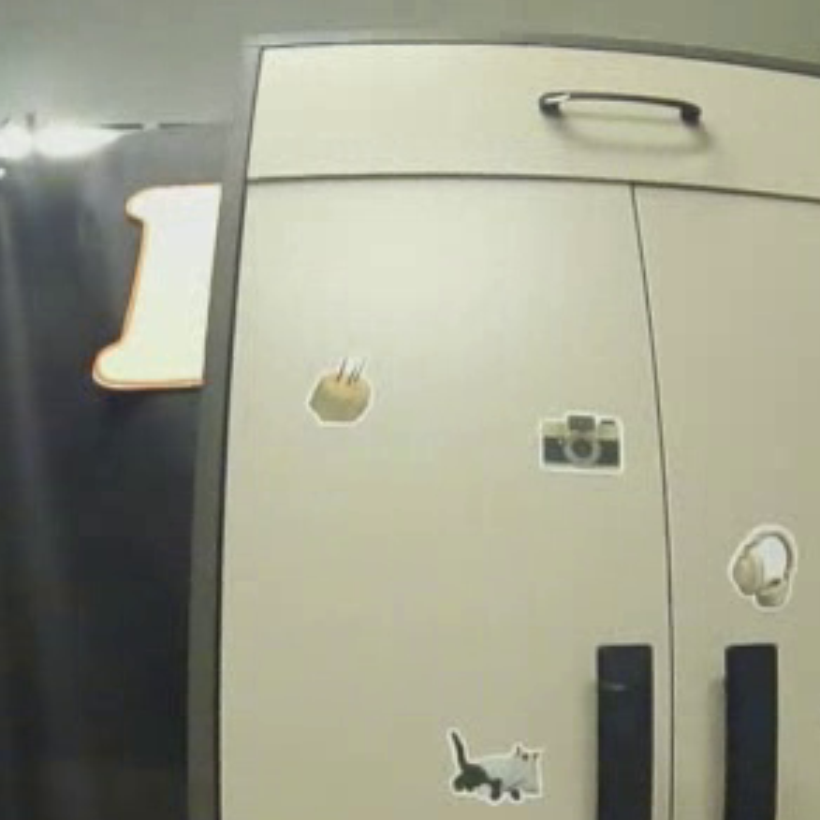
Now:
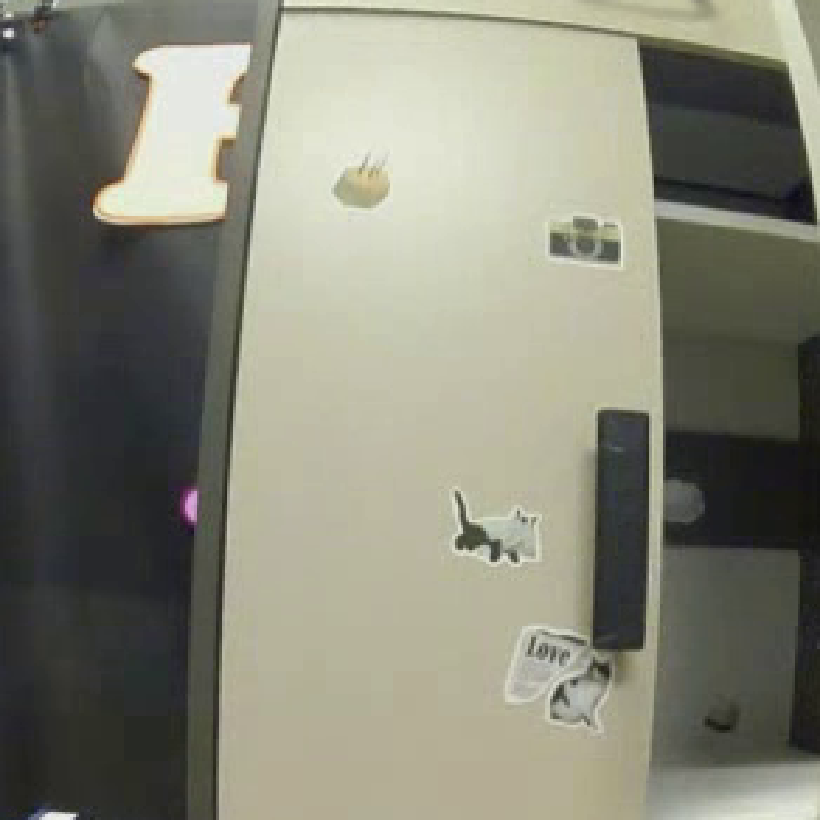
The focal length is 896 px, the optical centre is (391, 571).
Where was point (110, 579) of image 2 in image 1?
[134, 747]
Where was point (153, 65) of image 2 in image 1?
[145, 210]
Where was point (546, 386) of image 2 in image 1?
[542, 612]
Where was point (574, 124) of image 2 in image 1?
[565, 300]
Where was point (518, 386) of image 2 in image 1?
[513, 612]
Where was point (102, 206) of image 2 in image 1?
[101, 370]
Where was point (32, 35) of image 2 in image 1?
[22, 174]
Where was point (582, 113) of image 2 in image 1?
[573, 285]
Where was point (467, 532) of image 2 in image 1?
[466, 772]
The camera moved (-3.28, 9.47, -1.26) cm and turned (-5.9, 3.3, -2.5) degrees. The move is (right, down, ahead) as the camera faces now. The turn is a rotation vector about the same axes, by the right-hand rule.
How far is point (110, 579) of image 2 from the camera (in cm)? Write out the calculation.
Match in image 1: (134, 747)
Lens distortion: too large to triangulate
Estimated depth: about 91.3 cm
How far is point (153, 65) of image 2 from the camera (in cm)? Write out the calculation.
Match in image 1: (145, 210)
Lens distortion: too large to triangulate
Estimated depth: about 88.8 cm
